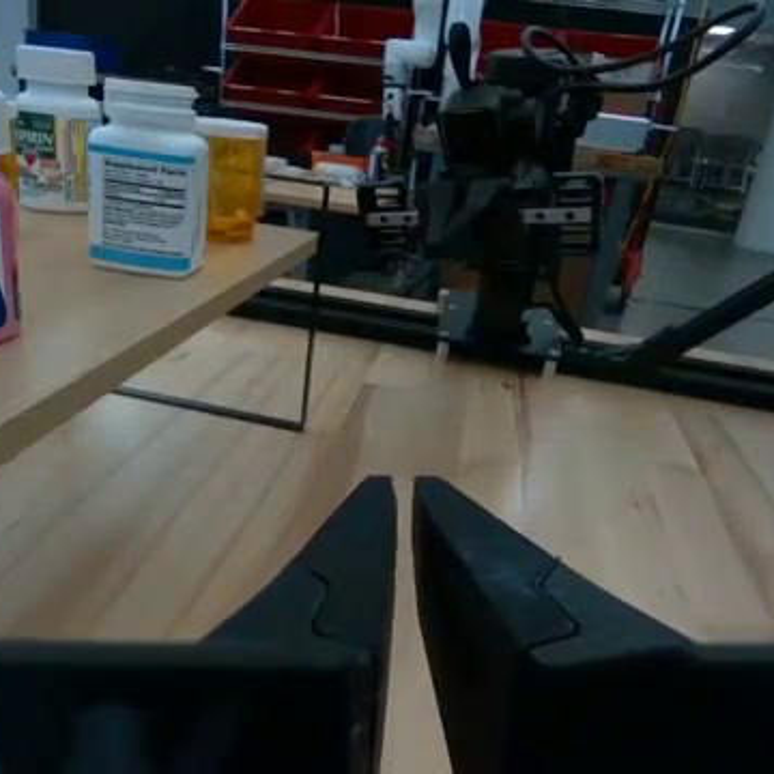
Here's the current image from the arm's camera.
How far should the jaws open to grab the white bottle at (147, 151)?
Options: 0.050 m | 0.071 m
0.050 m
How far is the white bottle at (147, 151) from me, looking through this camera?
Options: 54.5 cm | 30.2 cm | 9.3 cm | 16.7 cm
30.2 cm
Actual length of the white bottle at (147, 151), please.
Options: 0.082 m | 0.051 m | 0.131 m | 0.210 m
0.082 m
